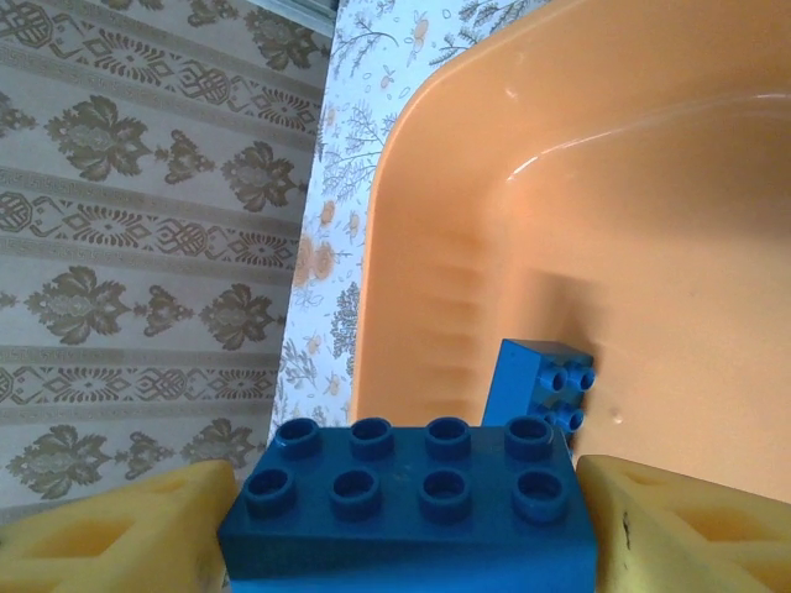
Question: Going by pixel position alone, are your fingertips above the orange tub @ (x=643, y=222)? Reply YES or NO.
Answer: NO.

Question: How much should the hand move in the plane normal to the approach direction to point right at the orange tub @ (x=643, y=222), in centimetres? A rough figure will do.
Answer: You'd move 9 cm right and 2 cm up.

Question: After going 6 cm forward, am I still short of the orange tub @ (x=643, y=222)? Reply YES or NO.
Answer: YES

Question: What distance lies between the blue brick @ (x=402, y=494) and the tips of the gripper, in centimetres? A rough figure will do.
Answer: Estimated at 1 cm.

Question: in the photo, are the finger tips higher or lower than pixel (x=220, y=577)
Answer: In the photo, the finger tips appear higher than pixel (x=220, y=577).

